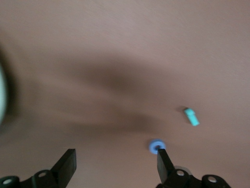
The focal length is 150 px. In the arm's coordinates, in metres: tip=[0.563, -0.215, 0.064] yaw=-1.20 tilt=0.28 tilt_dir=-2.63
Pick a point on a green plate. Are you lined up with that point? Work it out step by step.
Green plate: pixel (1, 92)
Spot straight below the gripper: (117, 120)
Offset right in the picture ≈ -0.138 m
Offset up in the picture ≈ 0.059 m
Picture right, in the arm's axes = (cos(yaw), sin(yaw)) = (cos(-1.20), sin(-1.20)) = (0.362, -0.932)
Picture up, in the arm's axes = (-sin(yaw), cos(yaw)) = (0.932, 0.362)
Move = offset right * picture right + offset up * picture up = -0.138 * (0.362, -0.932) + 0.059 * (0.932, 0.362) = (0.005, 0.150) m
Goal = tip + move = (0.563, -0.215) + (0.005, 0.150) = (0.568, -0.065) m
Length of the move = sqrt(0.005^2 + 0.150^2) = 0.150 m
Lined up (within 0.02 m)? 0.150 >= 0.02, so no
